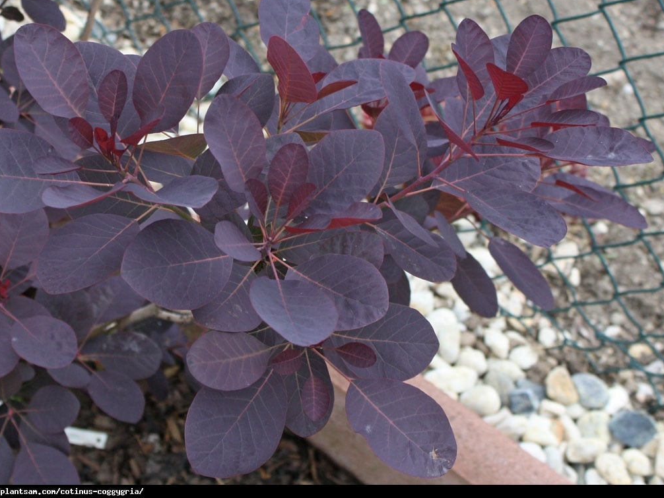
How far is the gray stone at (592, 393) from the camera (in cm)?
219.7
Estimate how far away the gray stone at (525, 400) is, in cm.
217.2
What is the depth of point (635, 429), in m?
2.10
